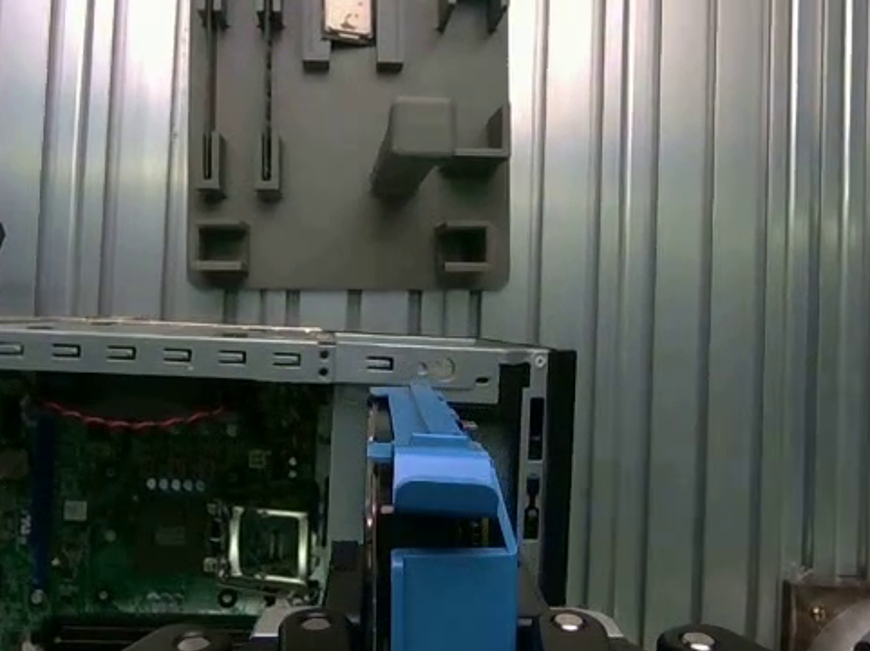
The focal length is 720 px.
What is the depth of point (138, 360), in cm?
28.6
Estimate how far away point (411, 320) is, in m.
0.470
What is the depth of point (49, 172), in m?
0.457
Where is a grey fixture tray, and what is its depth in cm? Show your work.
Location: (353, 123)
Opposite edges: (190, 121), (509, 121)
Apparent size = 509 - 190 = 319 px
Actual size ≈ 19.8 cm
Distance = focal length * actual size / apparent size = 720 * 19.8 / 319 = 44.7 cm
